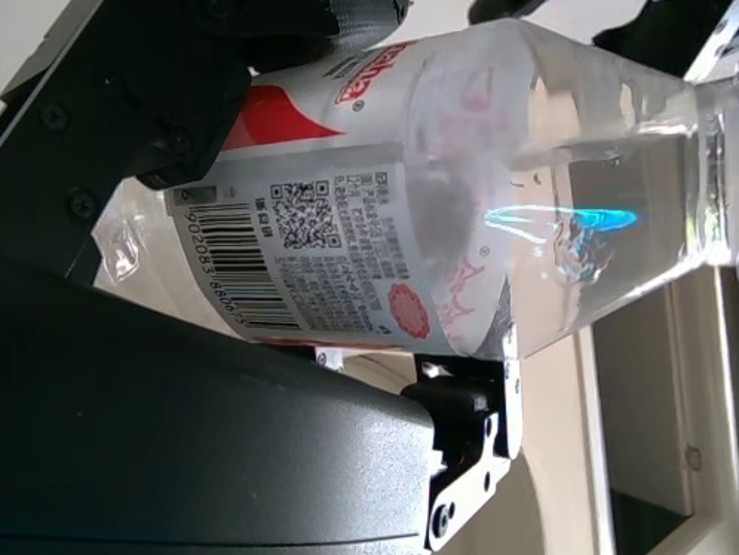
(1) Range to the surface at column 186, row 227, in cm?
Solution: approximately 10.5 cm
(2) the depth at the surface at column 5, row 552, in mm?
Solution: approximately 50 mm
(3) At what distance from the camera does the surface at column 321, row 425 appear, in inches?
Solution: approximately 2.9 in
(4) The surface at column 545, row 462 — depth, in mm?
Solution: approximately 997 mm
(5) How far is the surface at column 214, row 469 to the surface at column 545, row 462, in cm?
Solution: approximately 103.0 cm
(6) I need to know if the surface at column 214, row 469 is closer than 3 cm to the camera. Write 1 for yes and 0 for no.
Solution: 0
